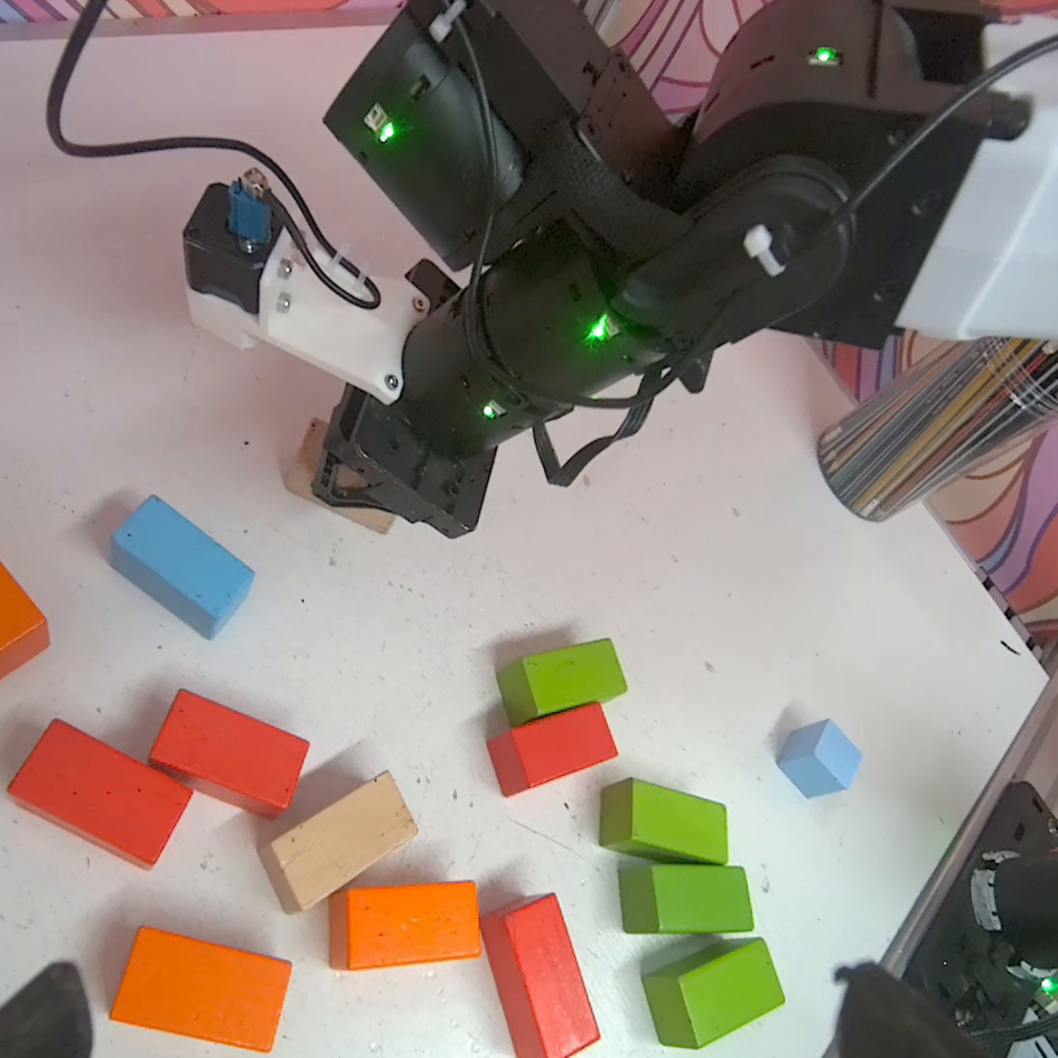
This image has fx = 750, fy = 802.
Please tell me the depth of the light blue wooden brick at [190, 574] as seen from the camera. In inches, please. Answer: 13.3 inches
Give your best guess for how wide the light blue wooden brick at [190, 574] is. In inches, please. Answer: 1.4 inches
How far does the light blue wooden brick at [190, 574] extend at its longest? In inches, please. Answer: 2.4 inches
